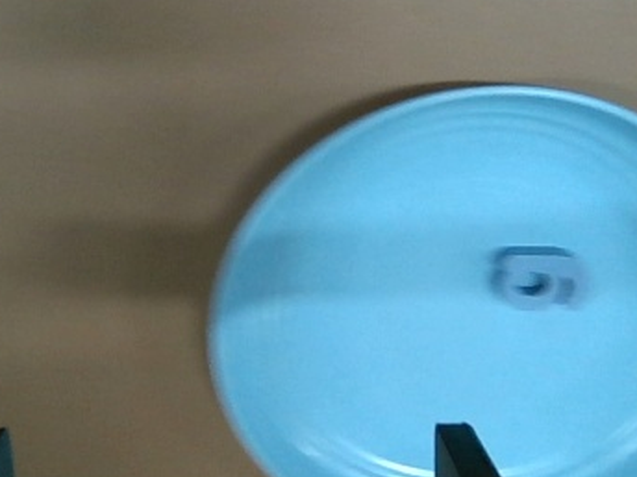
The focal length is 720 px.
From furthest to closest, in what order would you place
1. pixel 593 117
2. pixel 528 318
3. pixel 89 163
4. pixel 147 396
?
pixel 147 396
pixel 528 318
pixel 89 163
pixel 593 117

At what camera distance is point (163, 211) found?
27.5 centimetres

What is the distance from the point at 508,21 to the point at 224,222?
0.126 m

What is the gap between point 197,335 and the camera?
29.8 centimetres

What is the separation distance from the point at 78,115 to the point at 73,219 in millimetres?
43

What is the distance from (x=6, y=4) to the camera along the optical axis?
0.243m

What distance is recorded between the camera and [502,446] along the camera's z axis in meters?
0.312

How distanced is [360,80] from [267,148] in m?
0.042

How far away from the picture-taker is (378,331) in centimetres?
29.0

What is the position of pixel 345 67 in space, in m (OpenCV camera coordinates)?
(0.009, -0.061, 0.251)

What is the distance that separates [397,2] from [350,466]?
191 mm

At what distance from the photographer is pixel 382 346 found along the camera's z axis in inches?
11.52

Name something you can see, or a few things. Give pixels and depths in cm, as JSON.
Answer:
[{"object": "sky blue plate", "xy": [380, 337], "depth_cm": 29.1}]

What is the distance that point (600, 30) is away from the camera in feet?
0.803

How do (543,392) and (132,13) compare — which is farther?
(543,392)

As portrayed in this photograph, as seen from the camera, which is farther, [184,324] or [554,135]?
[184,324]

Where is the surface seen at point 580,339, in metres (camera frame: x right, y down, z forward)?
(0.102, 0.039, 0.290)

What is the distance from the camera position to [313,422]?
0.996ft
